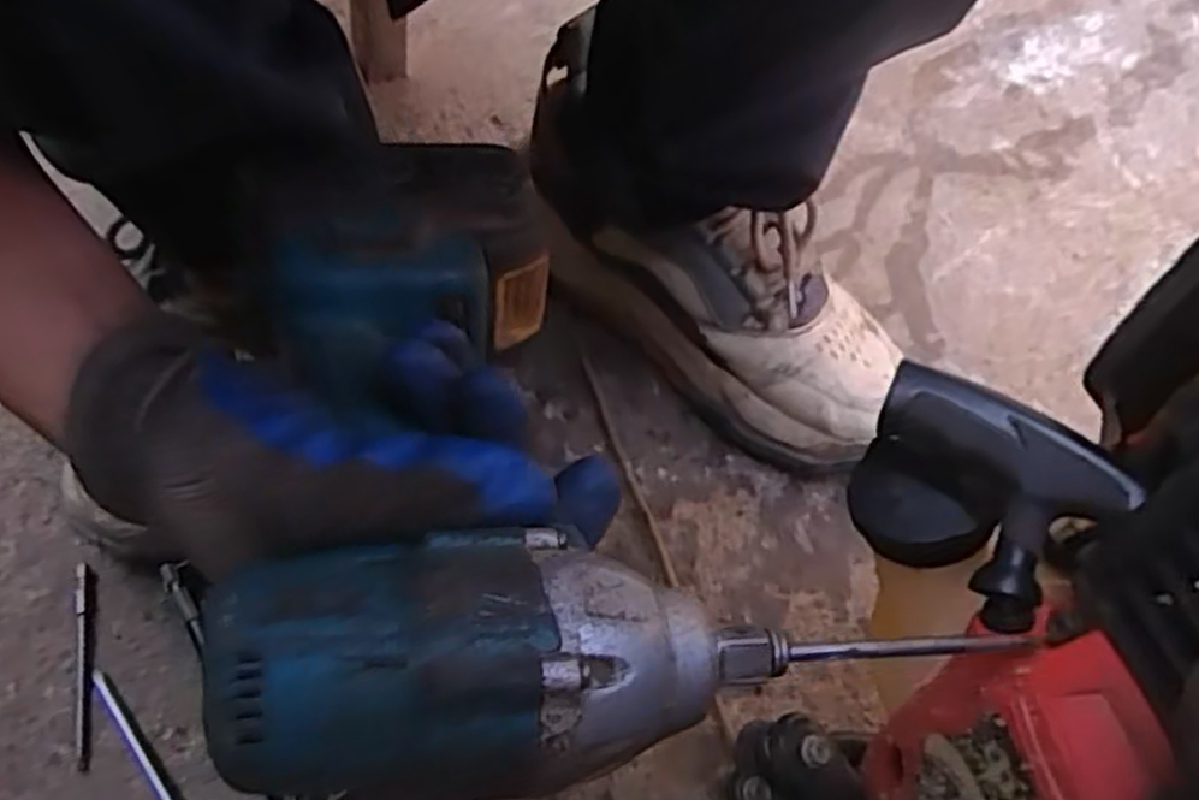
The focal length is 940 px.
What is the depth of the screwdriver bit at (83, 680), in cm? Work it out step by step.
Edges: (85, 562), (85, 771)
Real size ≈ 9.8 cm
Apparent size = 771 - 562 = 209 px
Distance = focal length · real size / apparent size = 940 · 9.8 / 209 = 44.1 cm
